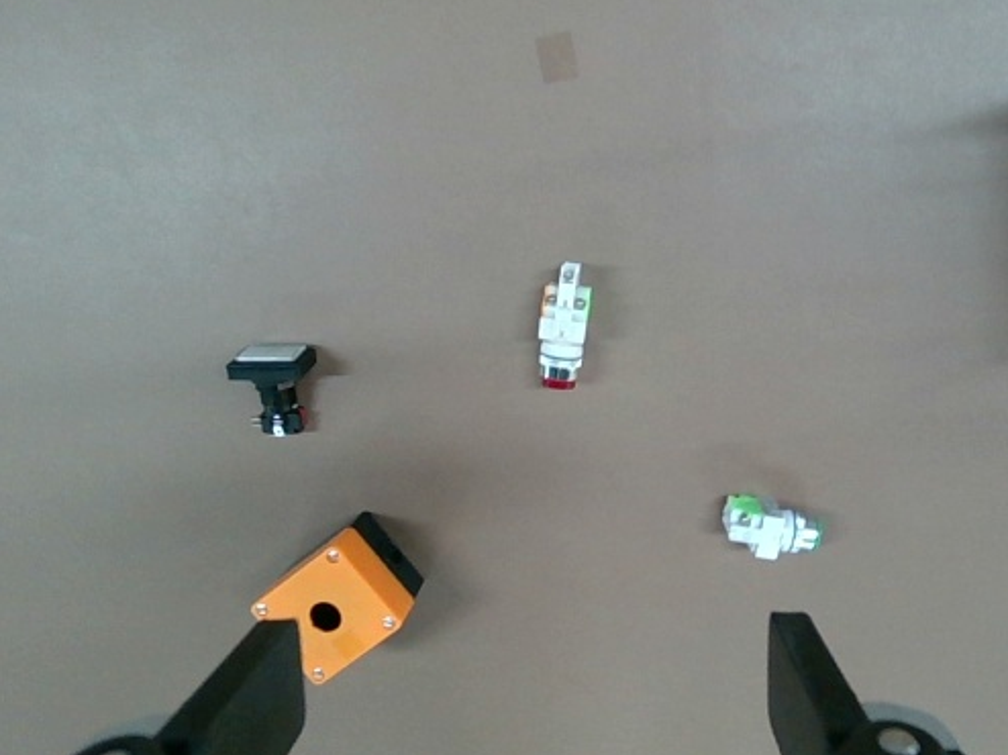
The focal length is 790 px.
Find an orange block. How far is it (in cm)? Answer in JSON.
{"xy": [349, 596], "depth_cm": 51.5}
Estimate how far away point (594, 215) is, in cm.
52.9
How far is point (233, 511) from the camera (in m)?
0.58
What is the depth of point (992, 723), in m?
0.58
